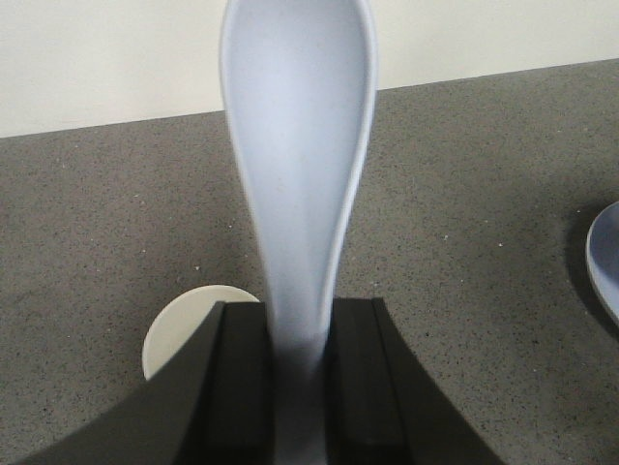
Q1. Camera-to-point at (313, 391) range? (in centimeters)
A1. 10.3 cm

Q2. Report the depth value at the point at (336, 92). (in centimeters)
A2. 10.4 cm

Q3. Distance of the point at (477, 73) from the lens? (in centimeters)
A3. 72.0 cm

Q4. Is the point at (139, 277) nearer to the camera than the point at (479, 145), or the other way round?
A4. the point at (139, 277)

